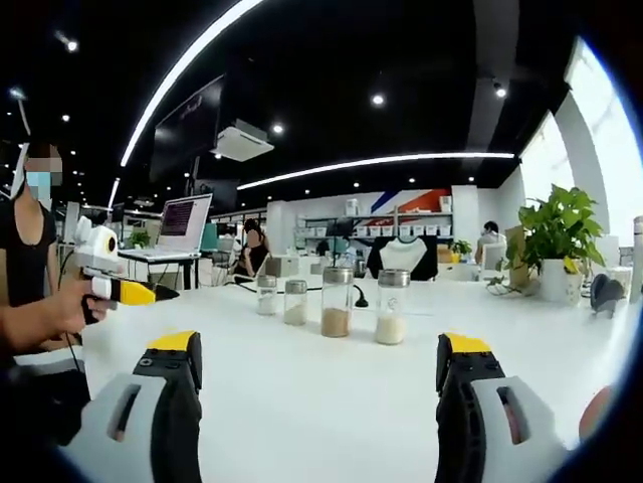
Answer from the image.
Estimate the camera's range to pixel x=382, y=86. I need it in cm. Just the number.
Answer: 209.3
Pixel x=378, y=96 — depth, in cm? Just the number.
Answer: 191.5
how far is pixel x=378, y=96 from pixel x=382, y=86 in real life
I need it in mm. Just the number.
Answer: 419
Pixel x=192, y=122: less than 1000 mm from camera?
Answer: yes
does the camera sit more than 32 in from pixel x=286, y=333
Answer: no
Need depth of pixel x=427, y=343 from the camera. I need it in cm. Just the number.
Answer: 28.9
